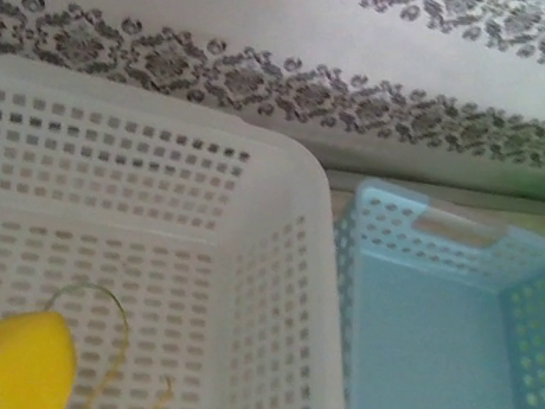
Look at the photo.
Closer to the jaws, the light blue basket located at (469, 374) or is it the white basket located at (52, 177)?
The white basket
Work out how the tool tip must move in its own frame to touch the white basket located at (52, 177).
7.4 inches left, then 3.9 inches down, then 9.1 inches forward
